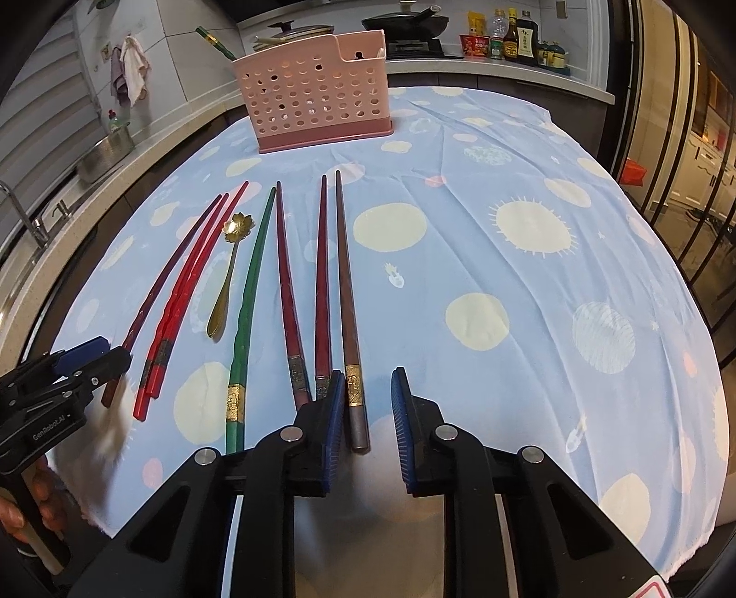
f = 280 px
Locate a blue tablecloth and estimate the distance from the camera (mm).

[529, 322], 133 millimetres

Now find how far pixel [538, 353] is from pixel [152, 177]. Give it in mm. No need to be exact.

747 millimetres

